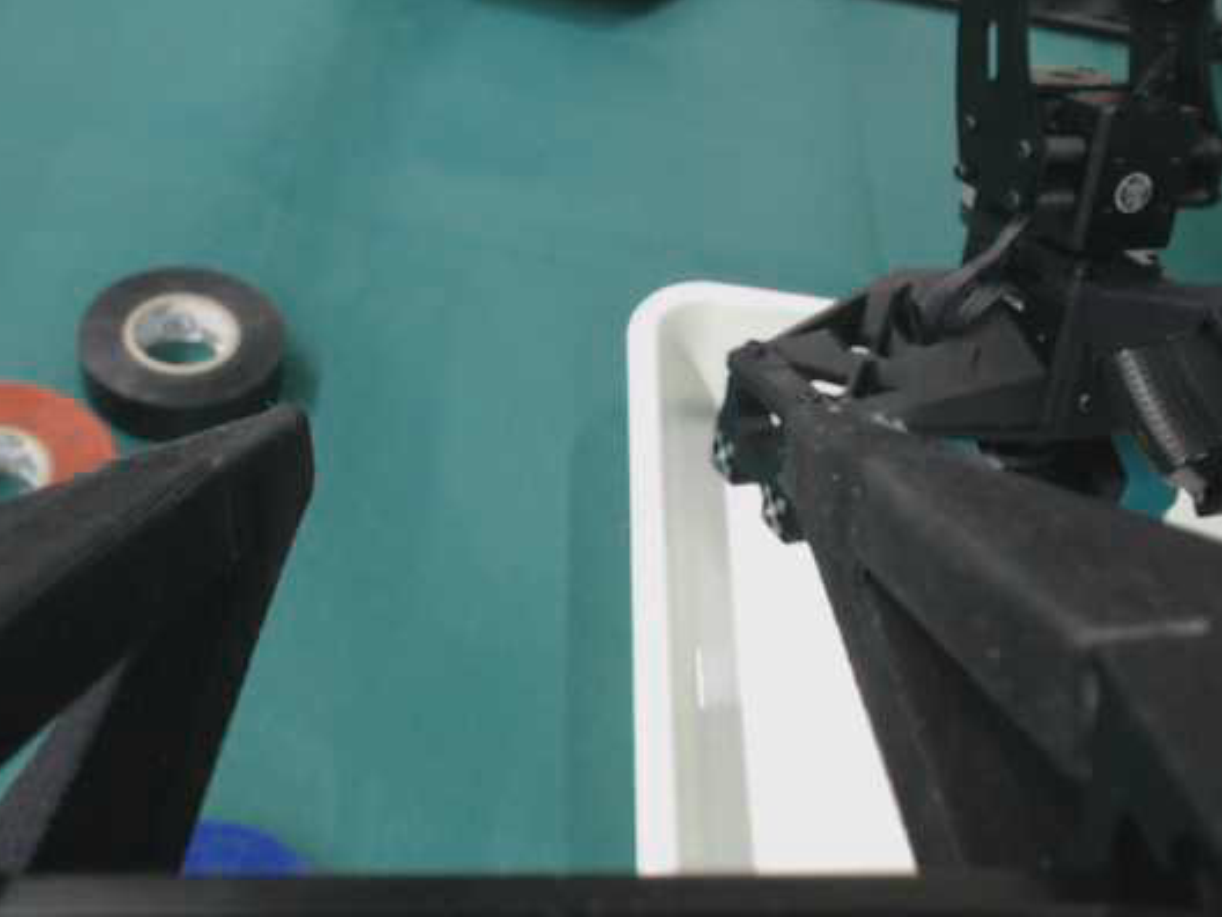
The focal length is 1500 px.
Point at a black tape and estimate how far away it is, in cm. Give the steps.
Location: (153, 397)
Edges: (79, 354), (283, 354)
Size in the image = 283 - 79 = 204 px
Physical size ≈ 6.2 cm
Depth = focal length · physical size / size in the image = 1500 · 6.2 / 204 = 45.6 cm
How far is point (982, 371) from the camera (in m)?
0.351
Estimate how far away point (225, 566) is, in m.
0.131
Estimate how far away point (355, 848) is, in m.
0.384
